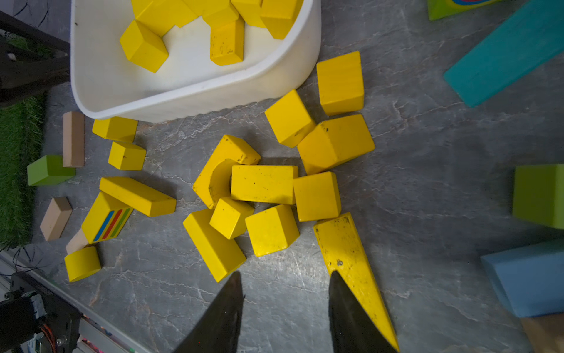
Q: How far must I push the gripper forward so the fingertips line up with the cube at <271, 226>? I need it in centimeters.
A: Roughly 5.6 cm.
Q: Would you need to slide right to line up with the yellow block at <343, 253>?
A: Yes.
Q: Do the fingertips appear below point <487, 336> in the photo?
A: No.
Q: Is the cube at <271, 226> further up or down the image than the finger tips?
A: Up.
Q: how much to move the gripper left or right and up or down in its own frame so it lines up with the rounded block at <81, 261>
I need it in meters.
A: Left 0.263 m, then down 0.123 m.
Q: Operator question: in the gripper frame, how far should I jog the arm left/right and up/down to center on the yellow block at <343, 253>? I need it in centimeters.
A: Right 4.4 cm, then down 2.7 cm.
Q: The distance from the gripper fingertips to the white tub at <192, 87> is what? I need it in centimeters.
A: Roughly 12.8 cm.
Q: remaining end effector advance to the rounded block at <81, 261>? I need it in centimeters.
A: Roughly 11.5 cm.
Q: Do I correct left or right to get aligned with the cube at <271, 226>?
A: Left.
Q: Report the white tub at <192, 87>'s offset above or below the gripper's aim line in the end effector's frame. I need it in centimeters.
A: Up 7.5 cm.
